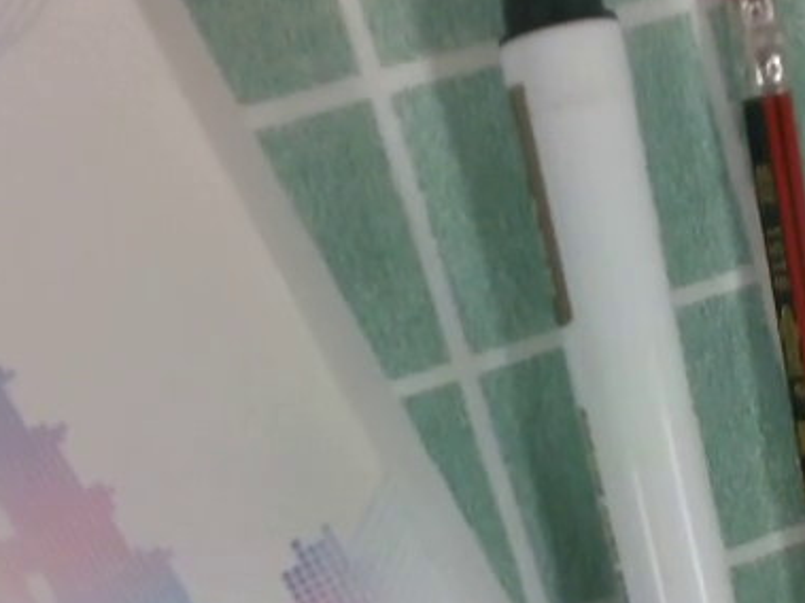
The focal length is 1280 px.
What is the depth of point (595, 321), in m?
0.162
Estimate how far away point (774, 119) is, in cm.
17.2
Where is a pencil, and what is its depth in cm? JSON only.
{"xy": [801, 351], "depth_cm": 17.6}
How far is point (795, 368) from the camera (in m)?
0.176
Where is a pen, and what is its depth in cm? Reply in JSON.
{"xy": [629, 459], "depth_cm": 16.6}
